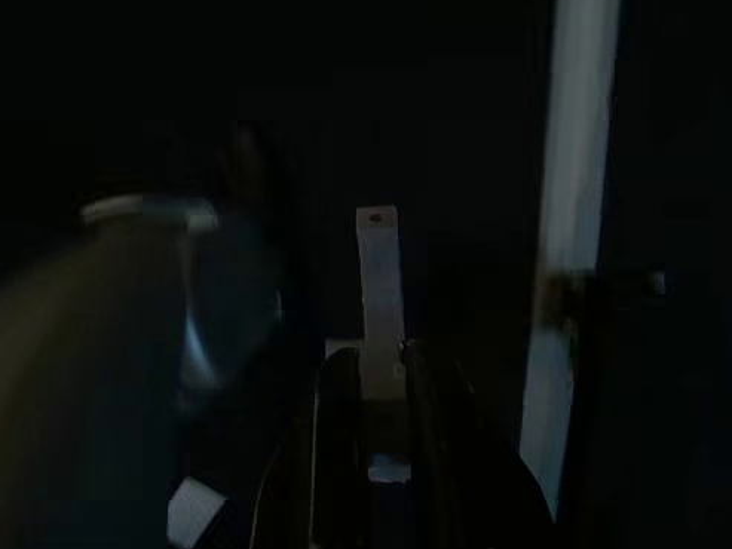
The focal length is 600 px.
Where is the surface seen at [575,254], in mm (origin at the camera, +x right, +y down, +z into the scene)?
(212, -20, 623)

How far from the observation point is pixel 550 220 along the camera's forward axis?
0.62 m

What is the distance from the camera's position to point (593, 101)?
23.24 inches

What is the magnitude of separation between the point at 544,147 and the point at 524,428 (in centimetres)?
29.7

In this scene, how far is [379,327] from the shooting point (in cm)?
11.1

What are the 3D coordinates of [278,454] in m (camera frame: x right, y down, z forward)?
(-0.012, 0.024, 0.079)

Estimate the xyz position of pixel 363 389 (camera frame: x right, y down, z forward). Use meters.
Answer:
(-0.001, 0.019, 0.098)

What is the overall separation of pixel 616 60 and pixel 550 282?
222 millimetres

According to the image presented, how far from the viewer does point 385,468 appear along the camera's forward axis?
0.09 metres

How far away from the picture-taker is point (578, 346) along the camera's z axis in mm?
627

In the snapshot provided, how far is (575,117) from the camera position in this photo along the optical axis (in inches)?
23.49

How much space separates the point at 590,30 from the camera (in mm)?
575

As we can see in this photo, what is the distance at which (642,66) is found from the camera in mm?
574

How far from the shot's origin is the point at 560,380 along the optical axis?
2.128 ft

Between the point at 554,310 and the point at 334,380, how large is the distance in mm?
583
